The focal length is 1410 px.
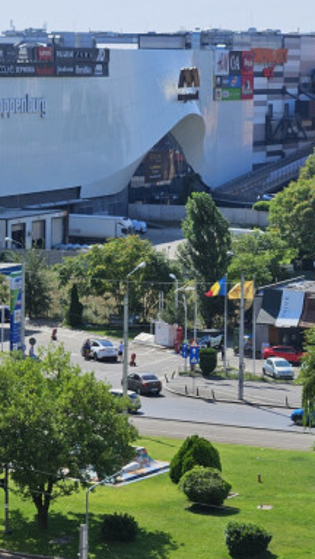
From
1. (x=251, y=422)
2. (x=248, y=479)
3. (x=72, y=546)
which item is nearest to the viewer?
(x=72, y=546)

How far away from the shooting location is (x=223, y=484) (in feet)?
188

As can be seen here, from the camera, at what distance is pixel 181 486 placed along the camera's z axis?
58858 mm

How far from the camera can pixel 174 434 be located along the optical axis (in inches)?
2760

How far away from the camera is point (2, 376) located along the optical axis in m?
54.8

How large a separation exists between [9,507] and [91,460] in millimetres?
5828

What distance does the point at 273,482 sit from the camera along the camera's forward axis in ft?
200

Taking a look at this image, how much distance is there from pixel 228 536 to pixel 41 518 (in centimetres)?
731

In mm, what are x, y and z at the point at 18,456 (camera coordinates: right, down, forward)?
(-5228, 6650, 52442)

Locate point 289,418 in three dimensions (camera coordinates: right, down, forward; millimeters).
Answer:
(7105, 7497, 75620)

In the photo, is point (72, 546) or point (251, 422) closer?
point (72, 546)

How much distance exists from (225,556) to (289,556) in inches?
93.9

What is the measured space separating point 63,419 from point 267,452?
56.5 feet

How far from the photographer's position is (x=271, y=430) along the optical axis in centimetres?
7275

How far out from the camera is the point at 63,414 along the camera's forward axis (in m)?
53.1

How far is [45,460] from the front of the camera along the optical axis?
52338 mm

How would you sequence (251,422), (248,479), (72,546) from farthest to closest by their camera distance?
1. (251,422)
2. (248,479)
3. (72,546)

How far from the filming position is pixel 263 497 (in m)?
58.9

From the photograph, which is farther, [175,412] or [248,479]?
[175,412]

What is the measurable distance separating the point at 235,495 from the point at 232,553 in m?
7.36

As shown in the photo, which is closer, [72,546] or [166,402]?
[72,546]

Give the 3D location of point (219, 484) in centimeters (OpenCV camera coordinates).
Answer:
(253, 834, 5701)

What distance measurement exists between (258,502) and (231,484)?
2786 millimetres
